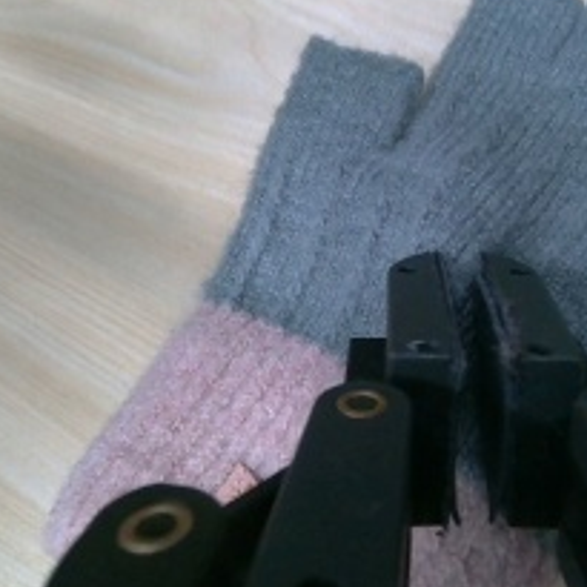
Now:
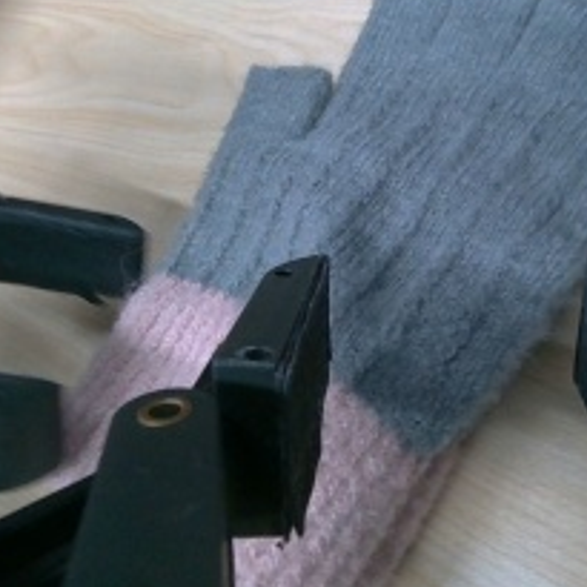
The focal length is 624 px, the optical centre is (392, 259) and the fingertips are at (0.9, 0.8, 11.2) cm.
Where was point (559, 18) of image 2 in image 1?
out of view
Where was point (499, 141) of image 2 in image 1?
out of view
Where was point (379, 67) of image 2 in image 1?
[486, 77]
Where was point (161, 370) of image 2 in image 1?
[237, 436]
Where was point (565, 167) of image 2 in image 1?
out of view
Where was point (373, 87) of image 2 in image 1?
[481, 100]
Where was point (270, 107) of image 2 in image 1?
[344, 99]
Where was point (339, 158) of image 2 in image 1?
[455, 183]
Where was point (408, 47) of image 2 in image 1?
[522, 62]
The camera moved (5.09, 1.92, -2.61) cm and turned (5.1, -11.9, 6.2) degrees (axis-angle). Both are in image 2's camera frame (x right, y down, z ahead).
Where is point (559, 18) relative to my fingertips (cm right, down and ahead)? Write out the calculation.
Match in image 1: out of view, so can't triangulate
Estimated depth: about 14.3 cm
Right of the camera = (x - centre x) * depth / focal length = (559 - 392) * 14.3 / 624 = 3.8 cm
Down from the camera = (y - centre y) * depth / focal length = (18 - 259) * 14.3 / 624 = -5.5 cm
Offset = (right, down, depth) - fingertips = (3.8, -5.5, 14.3) - (0.9, 0.8, 11.2) = (2.9, -6.3, 3.1) cm
Between the fingers? no
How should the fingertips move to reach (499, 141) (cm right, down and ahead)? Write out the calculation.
Match in image 1: out of view, so can't triangulate
Estimated depth: about 14.1 cm
Right of the camera = (x - centre x) * depth / focal length = (499 - 392) * 14.1 / 624 = 2.4 cm
Down from the camera = (y - centre y) * depth / focal length = (141 - 259) * 14.1 / 624 = -2.7 cm
Offset = (right, down, depth) - fingertips = (2.4, -2.7, 14.1) - (0.9, 0.8, 11.2) = (1.5, -3.5, 2.9) cm
Between the fingers? no
